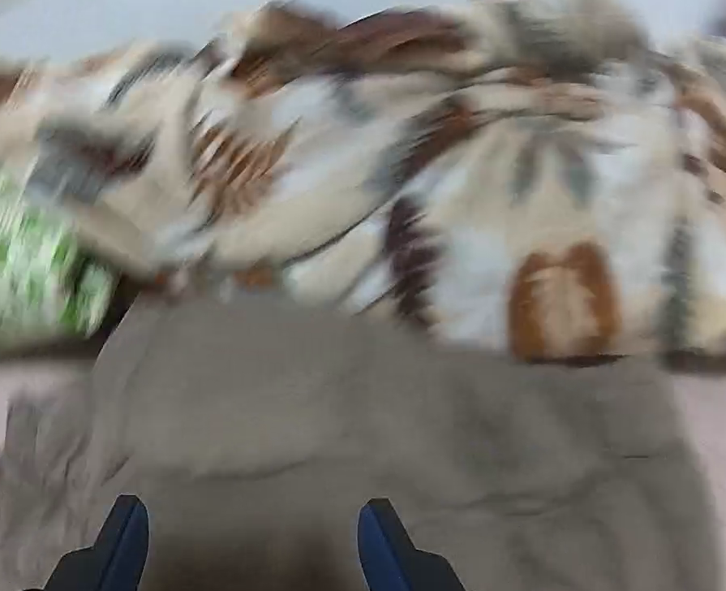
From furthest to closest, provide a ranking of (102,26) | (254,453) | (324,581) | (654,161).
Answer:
(102,26)
(654,161)
(254,453)
(324,581)

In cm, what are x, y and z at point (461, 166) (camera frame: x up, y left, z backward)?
(12.1, -9.5, -44.8)

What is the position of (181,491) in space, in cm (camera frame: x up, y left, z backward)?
(-10.7, 9.8, -24.5)

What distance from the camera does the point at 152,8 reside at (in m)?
0.59

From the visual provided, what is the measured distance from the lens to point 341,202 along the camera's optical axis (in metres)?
0.45

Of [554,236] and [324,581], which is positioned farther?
[554,236]

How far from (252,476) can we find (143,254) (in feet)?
0.88

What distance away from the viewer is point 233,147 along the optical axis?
0.47 m

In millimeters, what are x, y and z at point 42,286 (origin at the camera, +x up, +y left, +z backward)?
(17, 295, -396)

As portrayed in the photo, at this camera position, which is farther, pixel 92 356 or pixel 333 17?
pixel 333 17

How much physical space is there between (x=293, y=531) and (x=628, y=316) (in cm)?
35.1

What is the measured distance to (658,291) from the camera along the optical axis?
1.325ft

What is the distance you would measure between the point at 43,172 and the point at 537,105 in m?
0.50

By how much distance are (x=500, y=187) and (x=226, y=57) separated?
0.35m

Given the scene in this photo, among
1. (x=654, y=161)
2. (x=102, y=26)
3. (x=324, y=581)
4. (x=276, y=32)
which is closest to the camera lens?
(x=324, y=581)

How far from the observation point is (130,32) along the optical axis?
0.61 meters

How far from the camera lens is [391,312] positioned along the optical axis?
46.5 cm

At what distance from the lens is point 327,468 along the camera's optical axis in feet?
0.84

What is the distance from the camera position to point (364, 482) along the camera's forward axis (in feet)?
0.81

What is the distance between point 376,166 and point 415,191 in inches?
1.65

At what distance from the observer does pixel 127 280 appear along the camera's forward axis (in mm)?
493

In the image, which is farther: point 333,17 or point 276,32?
point 333,17

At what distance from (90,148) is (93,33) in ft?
1.11
